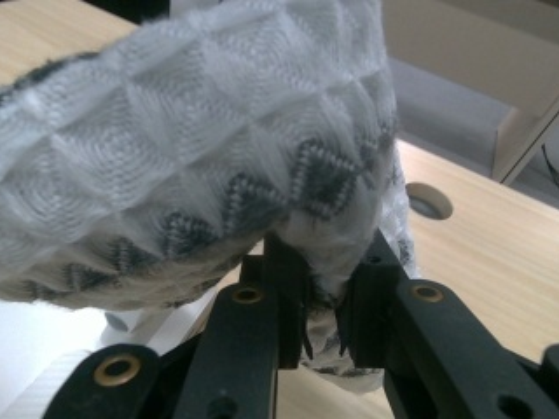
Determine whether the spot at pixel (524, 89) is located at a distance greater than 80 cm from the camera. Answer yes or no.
yes

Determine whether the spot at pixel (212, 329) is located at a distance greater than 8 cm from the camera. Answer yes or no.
no

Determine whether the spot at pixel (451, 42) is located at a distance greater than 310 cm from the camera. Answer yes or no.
no

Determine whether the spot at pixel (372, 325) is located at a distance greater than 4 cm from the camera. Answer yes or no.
yes

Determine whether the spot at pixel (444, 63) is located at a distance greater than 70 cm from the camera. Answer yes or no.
yes

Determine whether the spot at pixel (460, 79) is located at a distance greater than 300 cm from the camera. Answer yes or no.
no

